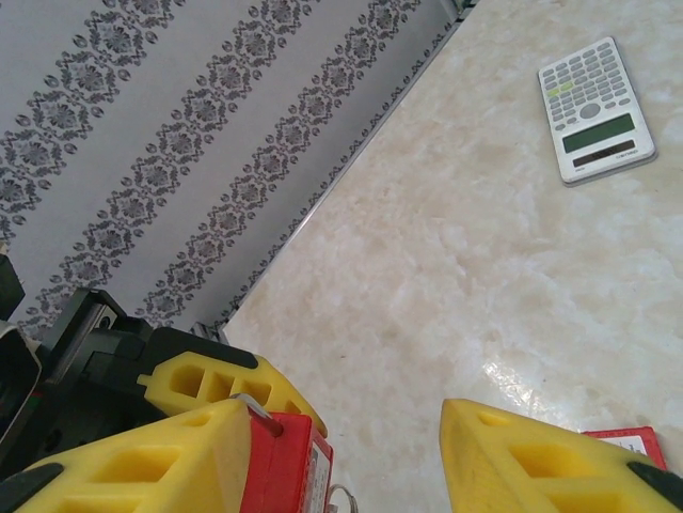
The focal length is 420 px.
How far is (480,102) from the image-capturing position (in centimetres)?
54.9

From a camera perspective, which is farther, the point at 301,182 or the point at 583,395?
the point at 301,182

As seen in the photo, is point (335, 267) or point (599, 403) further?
point (335, 267)

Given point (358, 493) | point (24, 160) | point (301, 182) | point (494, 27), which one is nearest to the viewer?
point (358, 493)

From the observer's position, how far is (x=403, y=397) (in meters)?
0.428

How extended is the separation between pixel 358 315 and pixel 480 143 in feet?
0.854

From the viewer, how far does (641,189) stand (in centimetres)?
37.1

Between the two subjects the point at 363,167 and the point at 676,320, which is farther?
the point at 363,167

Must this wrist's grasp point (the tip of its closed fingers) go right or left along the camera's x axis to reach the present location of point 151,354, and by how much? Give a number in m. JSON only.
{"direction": "left", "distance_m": 0.067}

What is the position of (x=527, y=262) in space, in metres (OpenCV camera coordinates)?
(0.182, 0.001, 0.409)

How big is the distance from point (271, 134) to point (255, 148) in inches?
1.35

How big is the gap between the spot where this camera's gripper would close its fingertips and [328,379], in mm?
422

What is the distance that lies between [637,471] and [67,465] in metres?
0.086

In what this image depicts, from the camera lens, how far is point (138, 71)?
54.6 cm

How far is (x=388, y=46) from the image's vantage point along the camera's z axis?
27.75 inches

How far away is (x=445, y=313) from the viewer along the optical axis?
1.448 ft

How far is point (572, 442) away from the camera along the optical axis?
7.0cm

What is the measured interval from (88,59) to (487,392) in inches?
23.40

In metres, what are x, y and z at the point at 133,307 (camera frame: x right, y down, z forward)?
(-0.340, 0.076, 0.684)

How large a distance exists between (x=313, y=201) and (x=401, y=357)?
39.4cm

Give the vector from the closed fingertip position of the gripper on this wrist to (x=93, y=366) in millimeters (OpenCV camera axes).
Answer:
(-86, 1, 49)

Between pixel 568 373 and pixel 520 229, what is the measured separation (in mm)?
152

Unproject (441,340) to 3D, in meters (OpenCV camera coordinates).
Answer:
(0.102, 0.081, 0.431)

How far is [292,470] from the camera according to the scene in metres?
0.128

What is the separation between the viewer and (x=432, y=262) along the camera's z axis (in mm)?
482

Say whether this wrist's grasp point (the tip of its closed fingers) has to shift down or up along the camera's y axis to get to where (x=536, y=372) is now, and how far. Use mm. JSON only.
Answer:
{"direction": "down", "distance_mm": 61}

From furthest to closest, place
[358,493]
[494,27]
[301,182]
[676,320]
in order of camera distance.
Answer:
1. [301,182]
2. [494,27]
3. [358,493]
4. [676,320]
